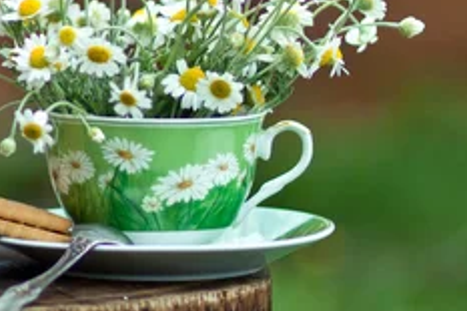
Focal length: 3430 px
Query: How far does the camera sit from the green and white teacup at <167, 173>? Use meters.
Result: 1.38 metres
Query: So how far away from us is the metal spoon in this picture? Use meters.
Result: 1.35 metres
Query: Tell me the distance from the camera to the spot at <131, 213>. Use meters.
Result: 1.39 metres
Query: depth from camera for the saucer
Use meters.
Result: 1.38 metres
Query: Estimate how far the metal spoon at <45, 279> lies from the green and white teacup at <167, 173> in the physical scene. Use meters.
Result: 0.07 metres
